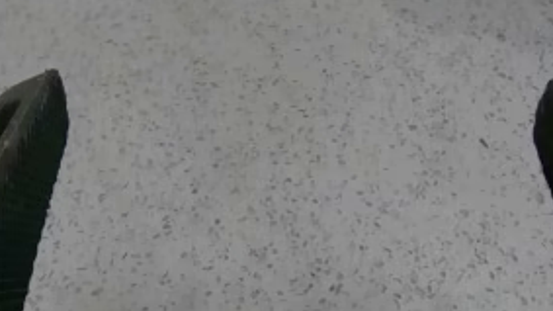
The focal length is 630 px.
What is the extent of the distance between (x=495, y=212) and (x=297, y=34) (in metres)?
0.17

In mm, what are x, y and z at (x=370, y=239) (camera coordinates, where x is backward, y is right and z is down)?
(-294, 42, 38)

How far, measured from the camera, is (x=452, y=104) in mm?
347

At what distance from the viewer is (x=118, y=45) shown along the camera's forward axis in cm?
39.9

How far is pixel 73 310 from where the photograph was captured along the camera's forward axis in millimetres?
278

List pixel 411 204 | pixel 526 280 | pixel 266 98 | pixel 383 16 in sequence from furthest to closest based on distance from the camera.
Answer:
pixel 383 16
pixel 266 98
pixel 411 204
pixel 526 280

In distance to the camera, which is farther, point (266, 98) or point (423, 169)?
point (266, 98)

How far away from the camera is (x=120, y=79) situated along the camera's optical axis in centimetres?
37.6

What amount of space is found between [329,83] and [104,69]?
5.46 inches

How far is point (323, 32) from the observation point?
0.40m

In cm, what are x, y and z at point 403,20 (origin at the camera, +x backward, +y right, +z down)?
(-39.8, 7.9, -8.5)

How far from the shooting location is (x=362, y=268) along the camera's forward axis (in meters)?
0.28

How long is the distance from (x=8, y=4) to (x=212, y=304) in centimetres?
28.6

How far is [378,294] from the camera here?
10.87 inches

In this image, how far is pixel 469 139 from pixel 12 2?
325 millimetres

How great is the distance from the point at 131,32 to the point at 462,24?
0.21 metres

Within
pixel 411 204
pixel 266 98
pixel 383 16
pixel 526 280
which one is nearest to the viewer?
pixel 526 280

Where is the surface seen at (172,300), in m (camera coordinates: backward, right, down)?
(-0.278, -0.046, 0.063)

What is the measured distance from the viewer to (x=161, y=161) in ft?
1.09

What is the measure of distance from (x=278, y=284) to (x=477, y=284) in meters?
0.09

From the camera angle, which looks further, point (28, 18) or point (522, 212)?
point (28, 18)

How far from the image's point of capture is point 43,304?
0.28m

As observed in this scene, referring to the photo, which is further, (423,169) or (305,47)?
(305,47)
